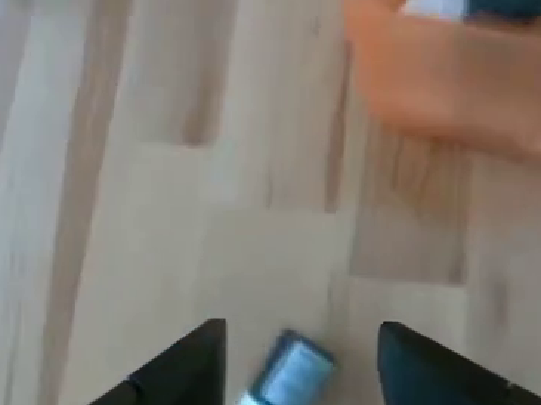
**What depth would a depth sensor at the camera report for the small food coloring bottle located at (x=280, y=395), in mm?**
Roughly 144 millimetres from the viewpoint.

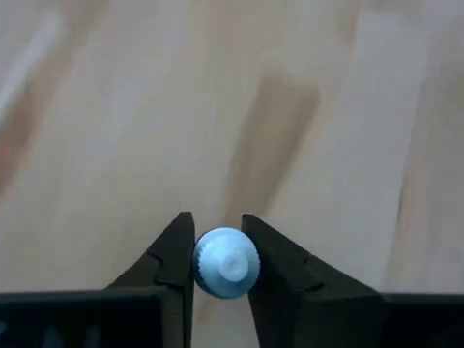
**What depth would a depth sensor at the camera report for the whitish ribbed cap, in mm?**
Roughly 71 millimetres from the viewpoint.

